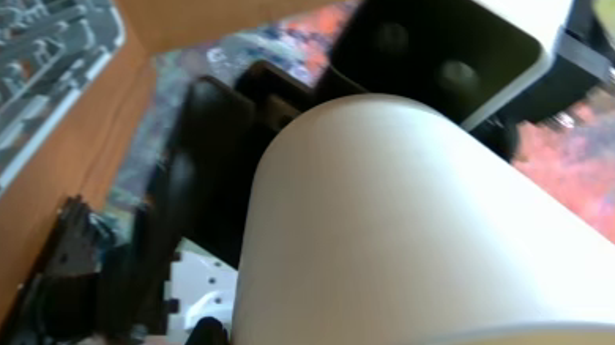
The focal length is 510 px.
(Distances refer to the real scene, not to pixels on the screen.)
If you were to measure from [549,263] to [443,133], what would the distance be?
4.5 cm

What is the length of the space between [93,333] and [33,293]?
7.9cm

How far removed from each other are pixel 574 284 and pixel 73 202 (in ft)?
1.989

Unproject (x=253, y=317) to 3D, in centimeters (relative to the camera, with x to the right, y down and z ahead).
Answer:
(-0.8, 2.2, 7.7)

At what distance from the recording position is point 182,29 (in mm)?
879

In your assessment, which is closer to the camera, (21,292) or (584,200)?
(21,292)

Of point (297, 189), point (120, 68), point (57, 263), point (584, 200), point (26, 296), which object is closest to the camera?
point (297, 189)

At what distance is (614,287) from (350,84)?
0.093 meters

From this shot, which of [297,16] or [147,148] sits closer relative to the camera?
[147,148]

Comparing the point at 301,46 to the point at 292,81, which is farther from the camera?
the point at 301,46

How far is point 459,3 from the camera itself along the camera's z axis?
117mm

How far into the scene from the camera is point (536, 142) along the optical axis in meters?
1.038

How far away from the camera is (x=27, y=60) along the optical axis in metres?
0.522

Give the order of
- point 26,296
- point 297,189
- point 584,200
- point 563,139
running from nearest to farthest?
point 297,189, point 26,296, point 563,139, point 584,200

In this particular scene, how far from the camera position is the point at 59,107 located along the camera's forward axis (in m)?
0.468

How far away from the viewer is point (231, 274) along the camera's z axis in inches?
18.44

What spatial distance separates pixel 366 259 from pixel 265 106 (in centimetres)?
10.9

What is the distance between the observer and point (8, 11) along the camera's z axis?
512 millimetres

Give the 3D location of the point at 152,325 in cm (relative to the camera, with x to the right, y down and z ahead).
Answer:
(-13.4, 13.2, 42.8)

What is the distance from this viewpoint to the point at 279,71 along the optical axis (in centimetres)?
17.5

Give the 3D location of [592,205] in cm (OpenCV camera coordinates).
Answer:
(56.5, 6.6, 112.0)

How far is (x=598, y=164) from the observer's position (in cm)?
106.3
